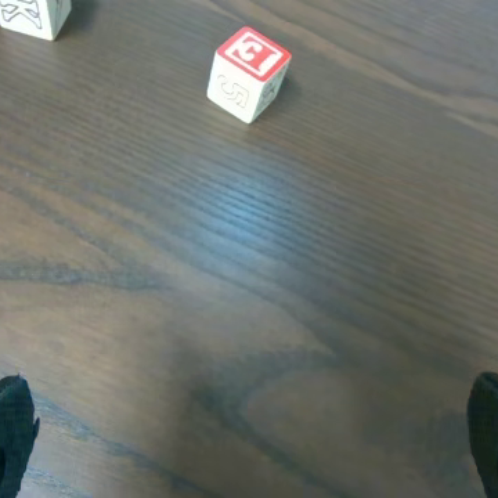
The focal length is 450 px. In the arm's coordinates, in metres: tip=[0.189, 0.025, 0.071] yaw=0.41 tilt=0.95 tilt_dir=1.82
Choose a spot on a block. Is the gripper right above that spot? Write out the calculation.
Block: at (252, 61)
Where the gripper would land: (195, 447)
Error right in the picture: about 0.013 m
Error up in the picture: about 0.171 m
Picture right, in the arm's axes = (cos(yaw), sin(yaw)) = (cos(0.41), sin(0.41)) = (0.917, 0.399)
Picture up, in the arm's axes = (-sin(yaw), cos(yaw)) = (-0.399, 0.917)
Move = error right * picture right + error up * picture up = 0.013 * (0.917, 0.399) + 0.171 * (-0.399, 0.917) = (-0.056, 0.162) m
New position = tip + move = (0.189, 0.025) + (-0.056, 0.162) = (0.133, 0.187) m
Length of the move = sqrt((-0.056)^2 + 0.162^2) = 0.171 m
Lined up (within 0.02 m)? 0.171 >= 0.02, so no
